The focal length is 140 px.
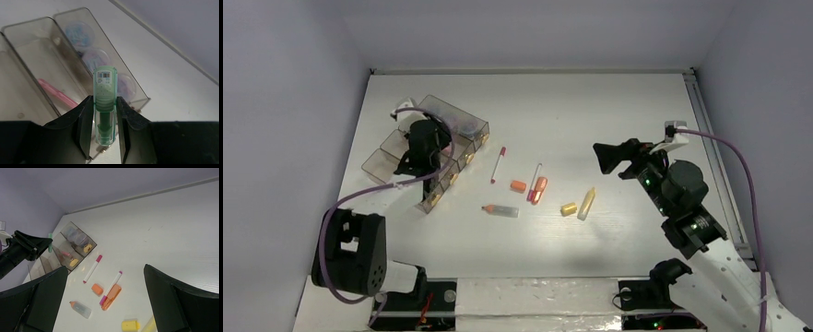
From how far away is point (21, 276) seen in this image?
2.453 feet

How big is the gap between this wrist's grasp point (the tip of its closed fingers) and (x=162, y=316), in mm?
73

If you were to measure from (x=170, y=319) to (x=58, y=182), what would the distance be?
0.852 metres

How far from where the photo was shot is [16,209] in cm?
72.3

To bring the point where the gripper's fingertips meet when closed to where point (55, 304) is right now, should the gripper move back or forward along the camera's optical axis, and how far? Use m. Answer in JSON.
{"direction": "back", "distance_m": 0.034}

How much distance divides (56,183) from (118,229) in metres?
0.485

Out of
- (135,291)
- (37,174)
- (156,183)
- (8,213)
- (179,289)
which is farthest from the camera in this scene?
(37,174)

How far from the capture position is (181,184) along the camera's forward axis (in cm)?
54.6

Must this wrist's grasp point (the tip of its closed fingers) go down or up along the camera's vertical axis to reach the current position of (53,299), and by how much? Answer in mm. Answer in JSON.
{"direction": "down", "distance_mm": 21}

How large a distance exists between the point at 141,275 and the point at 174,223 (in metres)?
0.207

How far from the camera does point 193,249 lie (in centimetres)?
36.7

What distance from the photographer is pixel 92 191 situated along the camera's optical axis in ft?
2.387

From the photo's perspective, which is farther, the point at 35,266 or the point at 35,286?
the point at 35,266

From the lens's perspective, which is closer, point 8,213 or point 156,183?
point 156,183

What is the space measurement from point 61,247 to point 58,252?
3.3 cm

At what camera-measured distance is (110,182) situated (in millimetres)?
643

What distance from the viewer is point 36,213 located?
81.0 centimetres

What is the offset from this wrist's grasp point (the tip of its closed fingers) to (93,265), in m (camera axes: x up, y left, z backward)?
(-0.036, 0.061, -0.379)

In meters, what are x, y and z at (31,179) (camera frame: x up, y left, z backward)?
(0.423, 0.459, -0.785)

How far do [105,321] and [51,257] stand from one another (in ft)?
1.590

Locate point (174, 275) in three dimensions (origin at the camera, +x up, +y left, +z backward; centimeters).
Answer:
(-6.4, -17.0, -35.7)

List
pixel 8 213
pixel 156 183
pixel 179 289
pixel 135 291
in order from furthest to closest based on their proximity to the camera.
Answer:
pixel 8 213 → pixel 156 183 → pixel 135 291 → pixel 179 289

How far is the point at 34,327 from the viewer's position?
0.084 meters

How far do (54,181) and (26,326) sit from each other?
842mm

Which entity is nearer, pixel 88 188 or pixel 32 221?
pixel 88 188

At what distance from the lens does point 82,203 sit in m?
0.842

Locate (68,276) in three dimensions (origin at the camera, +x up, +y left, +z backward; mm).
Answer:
(-108, 173, -566)
